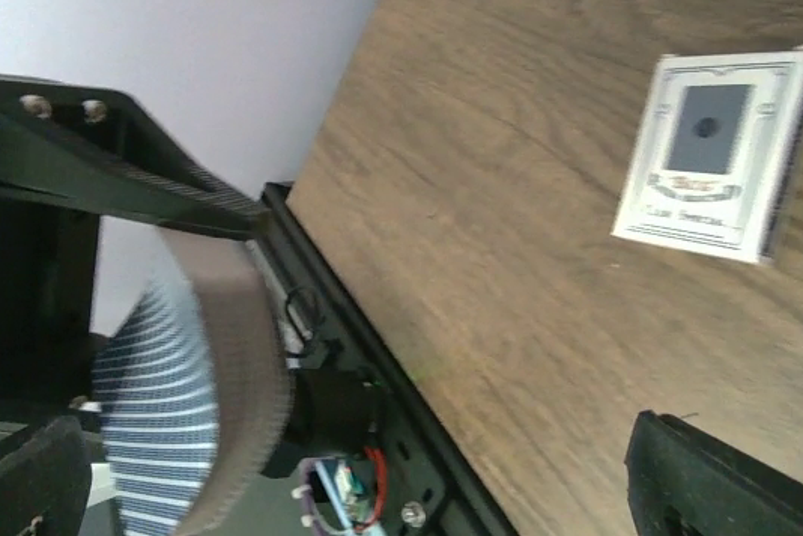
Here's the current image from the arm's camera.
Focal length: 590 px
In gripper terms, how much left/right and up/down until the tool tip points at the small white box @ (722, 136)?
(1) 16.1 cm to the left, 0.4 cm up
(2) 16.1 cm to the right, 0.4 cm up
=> 2
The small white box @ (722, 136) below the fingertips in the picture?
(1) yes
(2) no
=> 2
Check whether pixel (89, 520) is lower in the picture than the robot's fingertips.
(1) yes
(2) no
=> 1
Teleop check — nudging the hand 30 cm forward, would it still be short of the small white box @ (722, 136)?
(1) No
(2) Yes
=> 1
